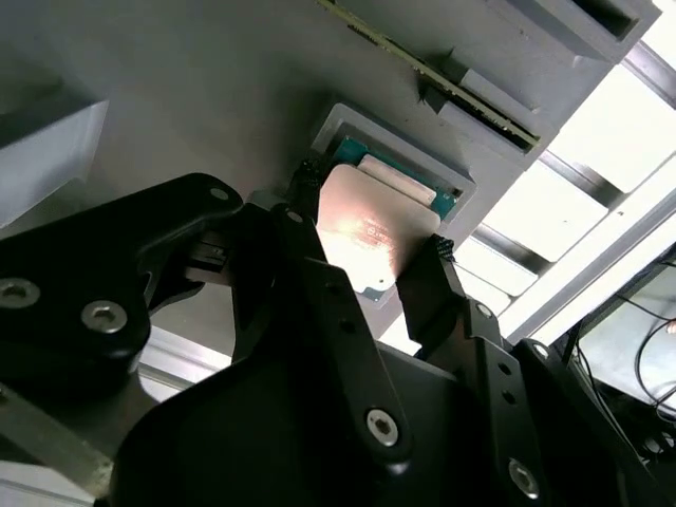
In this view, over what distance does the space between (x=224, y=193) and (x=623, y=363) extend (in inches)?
57.90

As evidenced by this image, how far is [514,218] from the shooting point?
0.174 metres

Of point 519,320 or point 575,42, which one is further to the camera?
point 519,320

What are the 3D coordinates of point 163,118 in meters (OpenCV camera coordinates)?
(-0.060, -0.046, 0.146)

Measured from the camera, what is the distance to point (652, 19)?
108 mm

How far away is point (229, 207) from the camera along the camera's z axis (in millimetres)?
103

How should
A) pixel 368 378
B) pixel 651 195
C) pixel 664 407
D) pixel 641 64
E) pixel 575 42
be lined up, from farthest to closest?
pixel 664 407 → pixel 651 195 → pixel 641 64 → pixel 575 42 → pixel 368 378

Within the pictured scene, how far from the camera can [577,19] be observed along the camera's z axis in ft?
0.354

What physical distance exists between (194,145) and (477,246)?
12.2 centimetres

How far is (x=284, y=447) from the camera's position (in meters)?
0.062

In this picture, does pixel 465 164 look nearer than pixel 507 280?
Yes

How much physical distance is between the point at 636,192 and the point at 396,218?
4.15 inches

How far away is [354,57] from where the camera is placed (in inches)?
5.30

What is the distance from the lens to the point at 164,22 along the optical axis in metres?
0.130

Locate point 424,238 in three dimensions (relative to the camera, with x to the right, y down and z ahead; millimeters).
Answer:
(31, -5, 146)

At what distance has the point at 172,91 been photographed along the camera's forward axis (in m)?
0.141

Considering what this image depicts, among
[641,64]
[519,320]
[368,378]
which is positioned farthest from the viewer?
[519,320]

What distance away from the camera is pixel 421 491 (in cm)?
6.0

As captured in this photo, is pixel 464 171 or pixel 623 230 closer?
pixel 464 171

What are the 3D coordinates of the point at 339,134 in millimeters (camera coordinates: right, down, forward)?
(1, -38, 136)

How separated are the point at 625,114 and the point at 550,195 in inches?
1.48

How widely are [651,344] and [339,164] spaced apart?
55.82 inches

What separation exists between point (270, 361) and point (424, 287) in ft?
0.254
